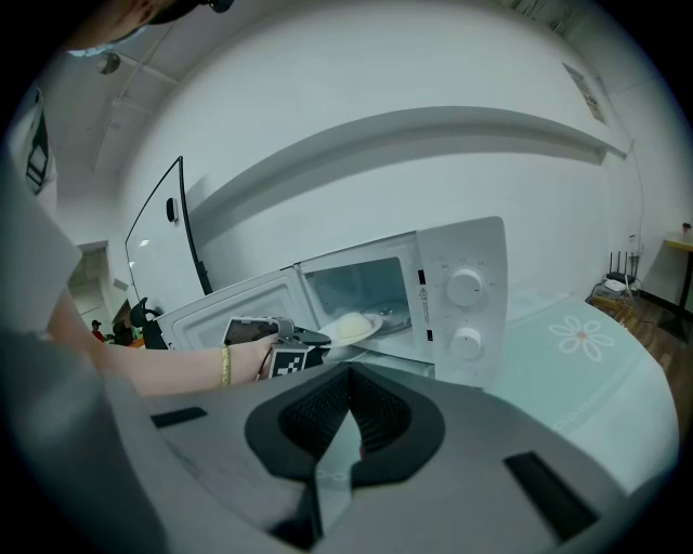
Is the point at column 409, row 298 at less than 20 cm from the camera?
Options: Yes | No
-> No
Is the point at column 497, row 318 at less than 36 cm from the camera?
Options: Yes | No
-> Yes
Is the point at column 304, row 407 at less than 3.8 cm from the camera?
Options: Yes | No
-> No
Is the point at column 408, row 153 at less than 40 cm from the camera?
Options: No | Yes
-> No
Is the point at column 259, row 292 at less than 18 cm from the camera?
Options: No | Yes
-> No
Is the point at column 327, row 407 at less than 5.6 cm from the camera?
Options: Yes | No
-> No
